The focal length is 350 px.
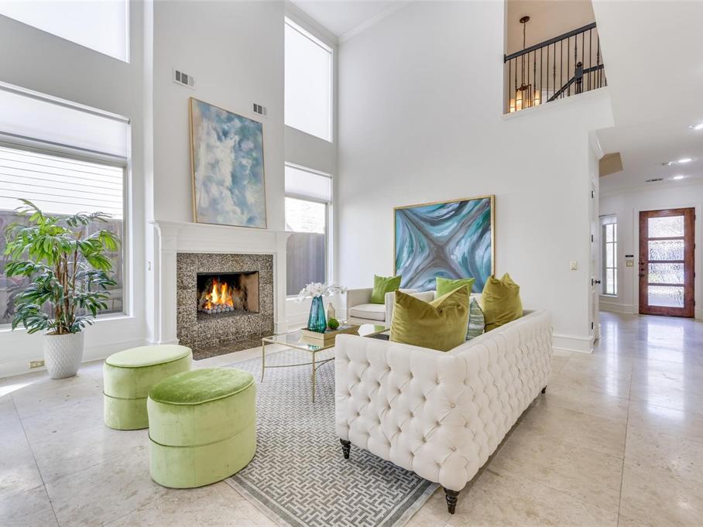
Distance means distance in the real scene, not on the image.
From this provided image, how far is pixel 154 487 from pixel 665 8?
13.2 feet

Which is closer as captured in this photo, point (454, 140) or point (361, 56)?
point (454, 140)

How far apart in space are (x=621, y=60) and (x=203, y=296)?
521 cm

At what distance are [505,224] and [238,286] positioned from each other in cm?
400

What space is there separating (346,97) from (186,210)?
4.11 metres

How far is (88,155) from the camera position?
3953 mm

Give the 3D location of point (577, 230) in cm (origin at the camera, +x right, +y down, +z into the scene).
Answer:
(276, -41, 437)

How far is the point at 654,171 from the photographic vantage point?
6.33 metres

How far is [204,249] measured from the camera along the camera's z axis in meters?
4.49

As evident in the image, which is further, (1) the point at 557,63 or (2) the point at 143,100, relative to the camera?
(1) the point at 557,63

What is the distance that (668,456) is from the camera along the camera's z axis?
80.8 inches

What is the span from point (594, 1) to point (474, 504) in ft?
9.87

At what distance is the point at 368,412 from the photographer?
1.83 m

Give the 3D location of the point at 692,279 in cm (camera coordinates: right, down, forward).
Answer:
(663, 32, 699)

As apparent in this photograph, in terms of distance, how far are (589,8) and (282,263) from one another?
6422 millimetres

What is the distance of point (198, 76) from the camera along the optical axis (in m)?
4.50

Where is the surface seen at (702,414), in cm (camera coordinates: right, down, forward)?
(255, 110, 262)

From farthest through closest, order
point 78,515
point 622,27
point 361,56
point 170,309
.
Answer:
point 361,56 → point 170,309 → point 622,27 → point 78,515

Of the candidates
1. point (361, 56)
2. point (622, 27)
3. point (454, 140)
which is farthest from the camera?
point (361, 56)

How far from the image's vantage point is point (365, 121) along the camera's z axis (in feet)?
21.5

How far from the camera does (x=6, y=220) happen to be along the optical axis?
3.46 m

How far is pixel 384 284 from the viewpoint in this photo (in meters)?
5.51

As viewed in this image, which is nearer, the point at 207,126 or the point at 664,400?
the point at 664,400
